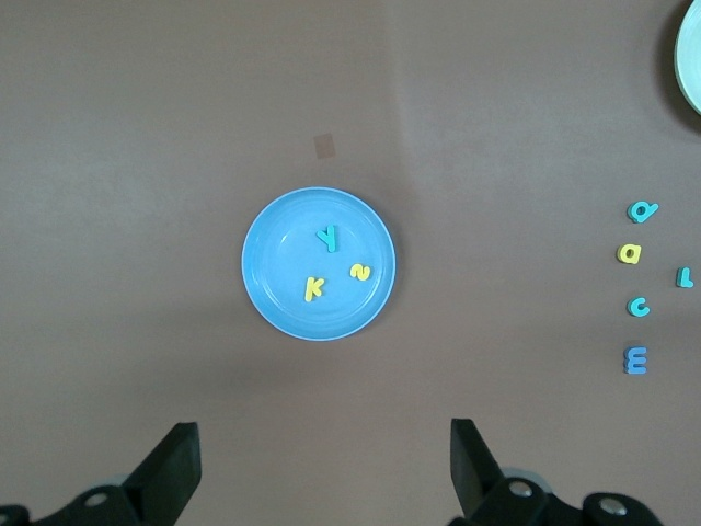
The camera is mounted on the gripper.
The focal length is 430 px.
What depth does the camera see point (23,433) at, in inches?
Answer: Roughly 24.2 inches.
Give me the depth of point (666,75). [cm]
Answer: The camera is 52.3 centimeters from point (666,75).
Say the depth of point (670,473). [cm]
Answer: That's 58.5 centimeters.
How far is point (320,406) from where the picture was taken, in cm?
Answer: Somewhere near 59.2 centimeters.
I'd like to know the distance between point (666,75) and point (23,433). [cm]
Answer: Straight line: 99.9 centimeters.
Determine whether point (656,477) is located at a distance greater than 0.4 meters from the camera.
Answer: yes
